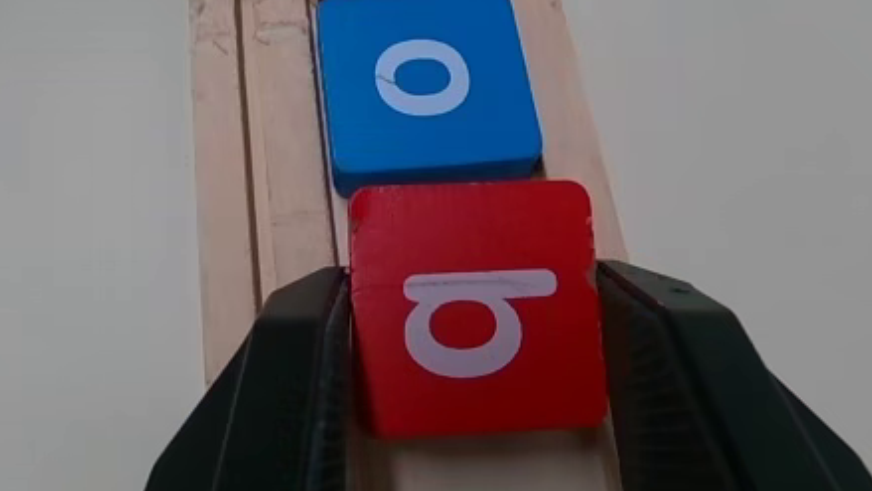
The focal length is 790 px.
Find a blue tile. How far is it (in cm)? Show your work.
Pixel: (428, 88)
Edge pixels: (325, 98), (527, 76)
Size in the image = sqrt((527 - 325)**2 + (98 - 76)**2) = 203 px
Actual size ~ 3.0 cm
Distance from the camera = focal length * actual size / size in the image = 790 * 3.0 / 203 = 11.7 cm
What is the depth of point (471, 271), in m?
0.095
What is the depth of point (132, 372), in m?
0.116
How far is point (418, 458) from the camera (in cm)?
9.4
